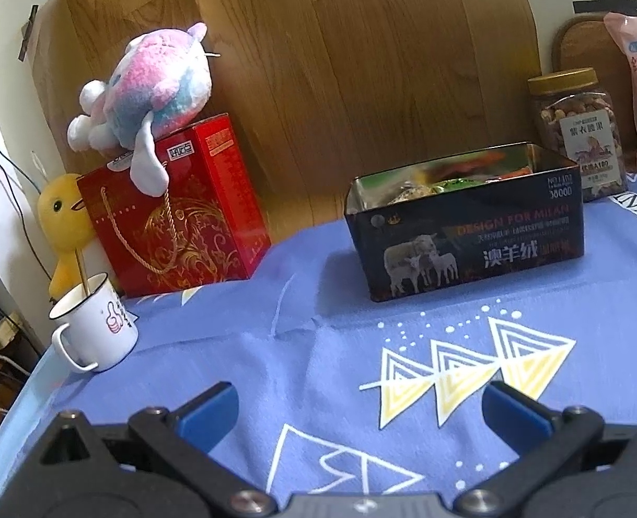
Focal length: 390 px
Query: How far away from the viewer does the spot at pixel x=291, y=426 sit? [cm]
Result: 24.0
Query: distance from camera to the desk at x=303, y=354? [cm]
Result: 30.2
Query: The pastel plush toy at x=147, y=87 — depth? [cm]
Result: 36.6
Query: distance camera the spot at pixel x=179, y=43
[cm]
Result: 39.0
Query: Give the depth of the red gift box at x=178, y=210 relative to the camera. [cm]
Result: 44.9
